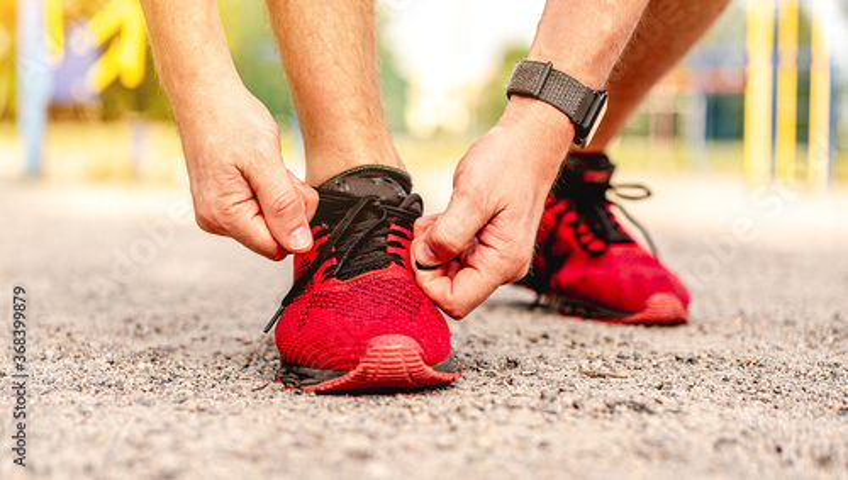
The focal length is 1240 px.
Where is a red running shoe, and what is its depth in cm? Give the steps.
Location: (362, 295)
Edge pixels: (362, 389), (363, 167)
Size in pixels = √((363 − 362)² + (389 − 167)²) = 222 px
Real size ≈ 13.7 cm
Depth = focal length × real size ÷ size in pixels = 1240 × 13.7 ÷ 222 = 76.5 cm
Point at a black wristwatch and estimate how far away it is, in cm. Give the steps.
Location: (560, 95)
Edge pixels: (516, 66), (599, 121)
Size in pixels = √((599 − 516)² + (121 − 66)²) = 100 px
Real size ≈ 6.2 cm
Depth = focal length × real size ÷ size in pixels = 1240 × 6.2 ÷ 100 = 76.9 cm
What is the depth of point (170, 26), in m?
0.77
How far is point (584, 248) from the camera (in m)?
1.01
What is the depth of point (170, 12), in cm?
76.6
